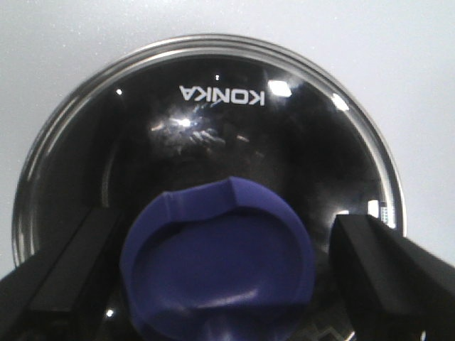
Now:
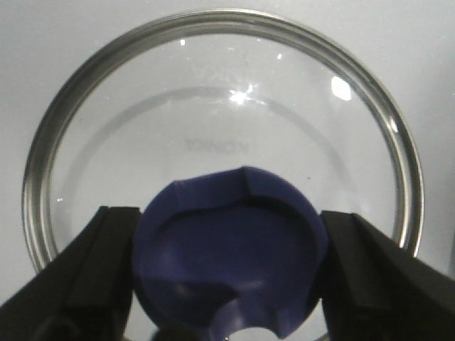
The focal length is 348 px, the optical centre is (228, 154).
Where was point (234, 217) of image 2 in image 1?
moved
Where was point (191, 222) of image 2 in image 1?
moved
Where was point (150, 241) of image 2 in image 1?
on the gripper
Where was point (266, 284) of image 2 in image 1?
moved
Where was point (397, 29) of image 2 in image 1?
out of view
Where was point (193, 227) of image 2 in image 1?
moved
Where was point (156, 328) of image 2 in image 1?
out of view
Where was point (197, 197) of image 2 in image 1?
moved
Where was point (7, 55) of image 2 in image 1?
out of view
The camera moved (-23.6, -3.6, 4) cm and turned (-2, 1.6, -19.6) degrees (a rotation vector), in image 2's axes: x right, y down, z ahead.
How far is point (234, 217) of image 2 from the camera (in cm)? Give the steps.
Match in image 1: it moved, so can't triangulate
Depth ≈ 9.1 cm
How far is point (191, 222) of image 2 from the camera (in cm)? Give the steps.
Match in image 1: it moved, so can't triangulate
Depth ≈ 9.0 cm
